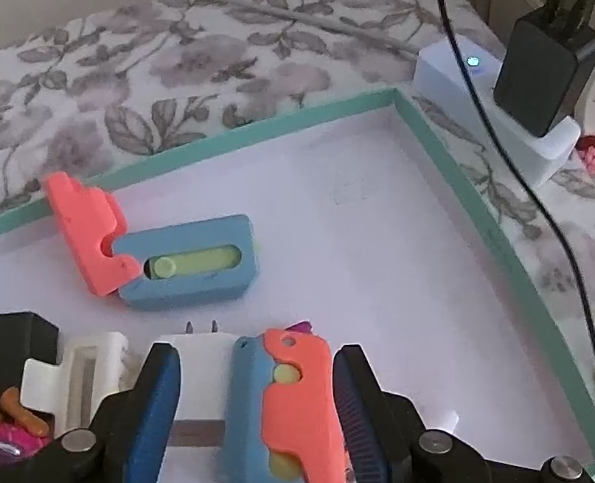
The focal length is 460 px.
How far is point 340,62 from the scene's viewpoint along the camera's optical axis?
1.029 ft

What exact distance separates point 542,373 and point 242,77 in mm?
268

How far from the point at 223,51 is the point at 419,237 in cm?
21.1

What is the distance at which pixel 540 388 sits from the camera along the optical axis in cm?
19.0

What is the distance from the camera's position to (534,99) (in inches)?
8.66

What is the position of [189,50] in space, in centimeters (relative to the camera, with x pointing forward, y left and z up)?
(33.2, 8.4, 15.3)

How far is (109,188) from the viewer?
0.238 m

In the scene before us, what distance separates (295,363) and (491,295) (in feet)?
0.374

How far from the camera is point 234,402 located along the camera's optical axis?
153 mm

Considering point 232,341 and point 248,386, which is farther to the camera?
point 232,341

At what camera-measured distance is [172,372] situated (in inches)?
4.29

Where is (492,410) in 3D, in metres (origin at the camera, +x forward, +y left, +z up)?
(0.187, -0.092, -0.078)

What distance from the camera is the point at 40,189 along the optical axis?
27.0 centimetres

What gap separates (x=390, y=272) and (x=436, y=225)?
40mm

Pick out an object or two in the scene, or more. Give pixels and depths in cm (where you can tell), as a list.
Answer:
- white clip [89,372]: 17.7 cm
- white power strip [486,99]
- white charger [195,366]: 17.2 cm
- black block [12,344]: 18.0 cm
- black adapter [545,62]: 19.8 cm
- teal-rimmed box lid [458,282]: 22.1 cm

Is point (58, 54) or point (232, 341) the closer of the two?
point (232, 341)

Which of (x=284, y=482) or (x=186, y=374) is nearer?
(x=284, y=482)

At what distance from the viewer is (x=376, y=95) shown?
0.255 metres
